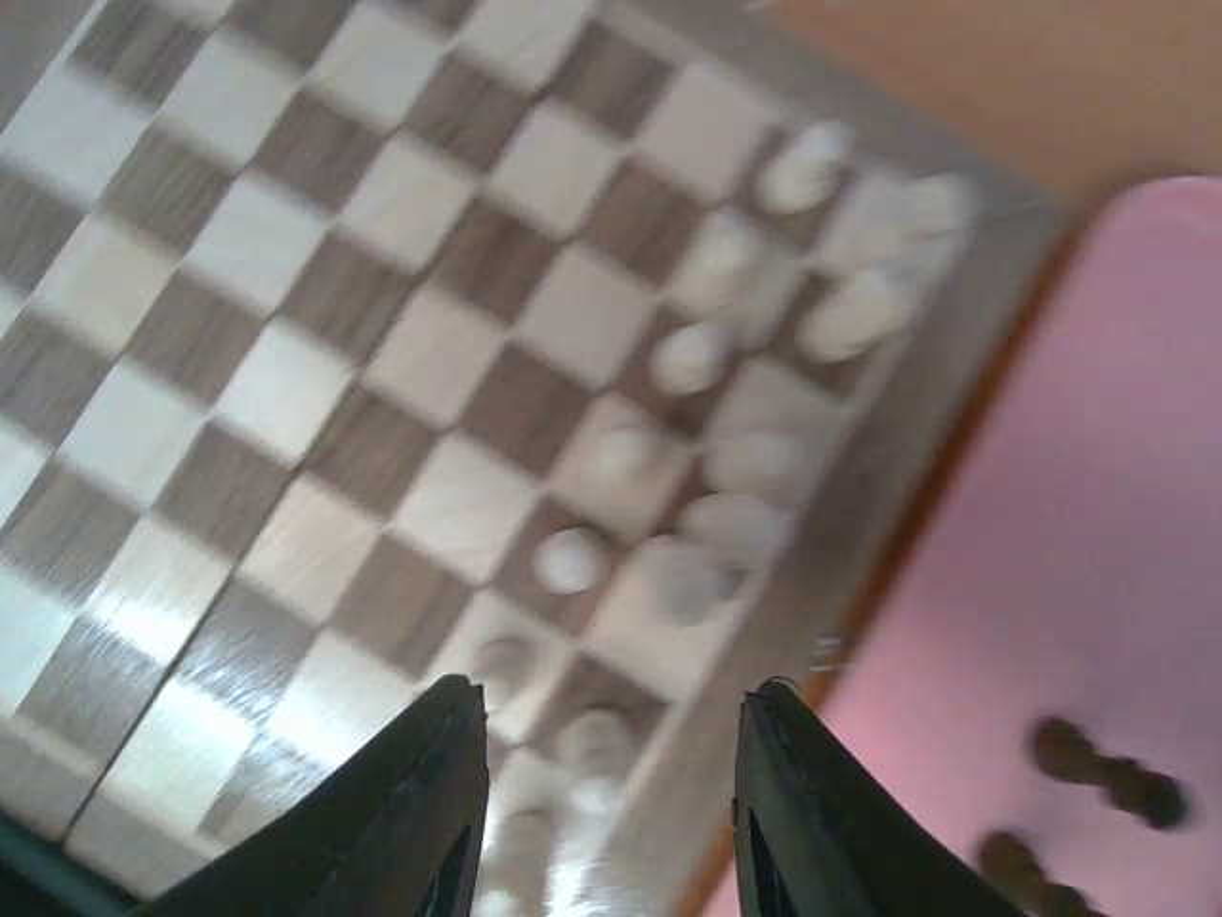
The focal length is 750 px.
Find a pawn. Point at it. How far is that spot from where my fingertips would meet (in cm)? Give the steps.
Where the fingertips would meet: pixel (620, 722), depth ≈ 9.5 cm
Pawn: pixel (1148, 793), depth ≈ 17.9 cm
Ahead = object depth - fingertip depth = 17.9 - 9.5 = 8.4 cm
Right of the fingertips ≈ 12.9 cm
Down from the fingertips ≈ 4.8 cm
Total distance = √(ahead² + right² + down²) = √(8.4² + 12.9² + 4.8²) = 16.1 cm
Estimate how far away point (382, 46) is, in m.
0.209
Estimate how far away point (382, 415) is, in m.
0.201
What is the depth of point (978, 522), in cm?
22.4
